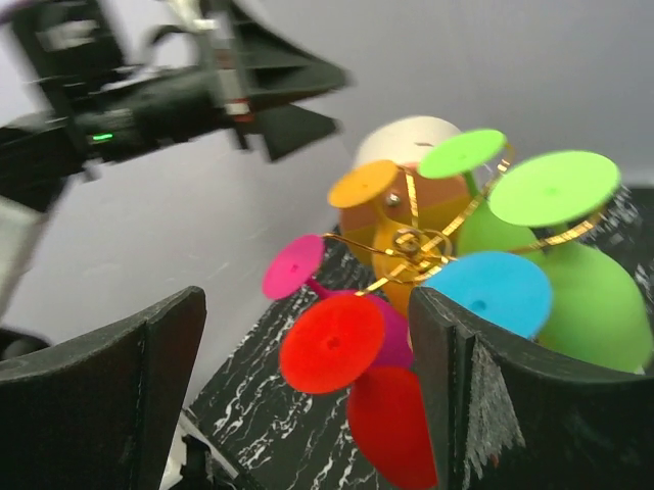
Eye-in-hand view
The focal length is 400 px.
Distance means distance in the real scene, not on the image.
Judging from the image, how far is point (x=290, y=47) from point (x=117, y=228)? roughly 587 millimetres
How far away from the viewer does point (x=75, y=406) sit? roughly 71 millimetres
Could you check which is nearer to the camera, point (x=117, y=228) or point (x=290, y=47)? point (x=290, y=47)
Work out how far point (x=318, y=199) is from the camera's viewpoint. roughly 1039 millimetres
